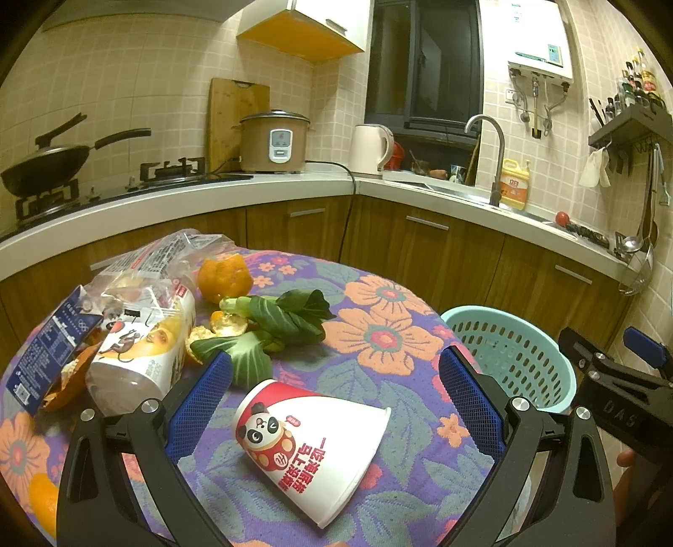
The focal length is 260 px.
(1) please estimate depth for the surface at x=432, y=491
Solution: approximately 11.5 cm
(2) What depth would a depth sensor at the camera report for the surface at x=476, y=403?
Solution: approximately 7.3 cm
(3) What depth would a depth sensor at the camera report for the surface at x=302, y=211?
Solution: approximately 70.4 cm
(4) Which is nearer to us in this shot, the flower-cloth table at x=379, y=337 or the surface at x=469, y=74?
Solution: the flower-cloth table at x=379, y=337
